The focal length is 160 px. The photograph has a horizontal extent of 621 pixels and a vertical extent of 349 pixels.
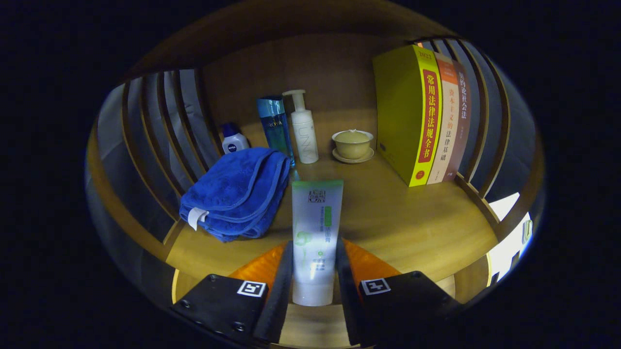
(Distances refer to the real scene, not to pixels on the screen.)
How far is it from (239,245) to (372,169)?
0.28 m

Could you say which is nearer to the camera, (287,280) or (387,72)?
(287,280)

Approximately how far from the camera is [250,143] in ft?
1.21

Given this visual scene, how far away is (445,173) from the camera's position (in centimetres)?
22.2

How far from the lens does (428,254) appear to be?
0.445 ft

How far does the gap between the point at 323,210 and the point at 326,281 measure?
73 mm

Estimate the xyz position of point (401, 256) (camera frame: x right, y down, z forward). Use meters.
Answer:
(0.101, 0.102, 0.146)

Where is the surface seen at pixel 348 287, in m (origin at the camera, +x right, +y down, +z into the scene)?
(0.019, 0.068, 0.068)

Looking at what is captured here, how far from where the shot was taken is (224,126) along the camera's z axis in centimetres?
30.7

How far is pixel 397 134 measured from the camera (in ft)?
0.83

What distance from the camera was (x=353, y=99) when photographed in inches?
11.76

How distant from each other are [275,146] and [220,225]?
20.4 centimetres

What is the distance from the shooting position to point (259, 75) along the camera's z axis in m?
0.26

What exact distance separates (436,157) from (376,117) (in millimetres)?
185

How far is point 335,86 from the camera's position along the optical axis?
0.28 meters

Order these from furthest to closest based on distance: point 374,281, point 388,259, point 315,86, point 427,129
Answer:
1. point 315,86
2. point 427,129
3. point 388,259
4. point 374,281

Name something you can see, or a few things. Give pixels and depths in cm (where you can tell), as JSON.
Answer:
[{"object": "green band", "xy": [317, 183]}, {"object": "wooden countertop", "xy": [412, 223], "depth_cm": 18.3}, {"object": "folded blue towel", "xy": [235, 191], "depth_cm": 19.8}, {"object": "saucer", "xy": [352, 160], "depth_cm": 31.3}, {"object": "small white-and-blue bottle", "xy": [234, 139], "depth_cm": 32.1}, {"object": "white pump bottle", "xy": [303, 130], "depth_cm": 30.7}]

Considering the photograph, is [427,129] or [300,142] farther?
[300,142]
